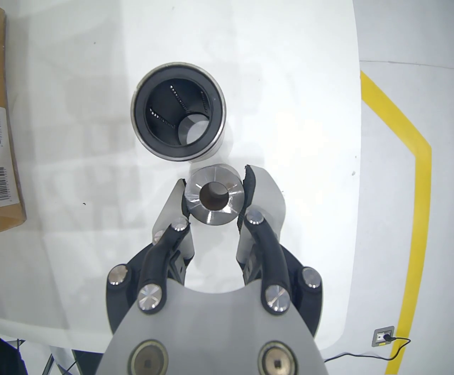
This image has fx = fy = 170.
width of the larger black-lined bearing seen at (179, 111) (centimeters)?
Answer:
Approximately 5.1cm.
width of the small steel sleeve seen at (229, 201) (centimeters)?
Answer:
Approximately 3.6cm.
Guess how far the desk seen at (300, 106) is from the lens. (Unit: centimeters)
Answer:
Approximately 15.0cm.
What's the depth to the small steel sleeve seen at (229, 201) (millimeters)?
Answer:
Approximately 103mm.
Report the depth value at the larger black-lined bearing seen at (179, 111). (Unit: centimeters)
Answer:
Approximately 13.6cm.
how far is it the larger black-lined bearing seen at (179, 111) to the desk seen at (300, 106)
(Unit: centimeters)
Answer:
Approximately 10.8cm.
